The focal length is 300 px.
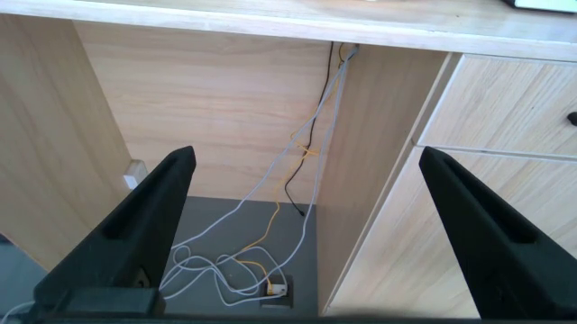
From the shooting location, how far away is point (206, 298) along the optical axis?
3.446 feet

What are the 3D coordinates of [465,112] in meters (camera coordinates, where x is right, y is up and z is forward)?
(0.203, 0.066, 0.347)

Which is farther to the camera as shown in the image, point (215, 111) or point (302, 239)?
point (302, 239)

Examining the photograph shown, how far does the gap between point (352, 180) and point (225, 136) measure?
1.731ft

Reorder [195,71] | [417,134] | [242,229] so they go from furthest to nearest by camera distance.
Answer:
[242,229], [195,71], [417,134]

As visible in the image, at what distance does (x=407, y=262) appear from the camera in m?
0.631

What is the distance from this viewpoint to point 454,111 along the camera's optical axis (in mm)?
347

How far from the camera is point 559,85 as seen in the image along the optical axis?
31.9 cm

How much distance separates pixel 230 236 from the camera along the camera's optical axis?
1.192 metres

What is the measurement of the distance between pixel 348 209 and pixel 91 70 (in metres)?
0.837

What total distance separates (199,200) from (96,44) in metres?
0.675

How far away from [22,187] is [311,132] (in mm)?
773

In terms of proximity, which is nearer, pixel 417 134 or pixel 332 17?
pixel 332 17

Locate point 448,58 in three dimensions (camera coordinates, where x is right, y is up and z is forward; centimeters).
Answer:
(17.1, 11.9, 32.4)

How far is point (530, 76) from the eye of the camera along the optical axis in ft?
1.028

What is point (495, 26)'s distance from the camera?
12.33 inches

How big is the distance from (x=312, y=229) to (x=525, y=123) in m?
0.935

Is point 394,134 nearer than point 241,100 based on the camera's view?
Yes

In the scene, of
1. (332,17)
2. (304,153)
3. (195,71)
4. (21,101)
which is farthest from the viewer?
(304,153)

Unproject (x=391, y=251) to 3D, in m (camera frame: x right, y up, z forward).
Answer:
(0.203, -0.162, 0.600)

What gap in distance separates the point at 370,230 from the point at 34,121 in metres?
0.798

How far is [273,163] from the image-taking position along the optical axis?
1.137m

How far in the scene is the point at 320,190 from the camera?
1180 mm
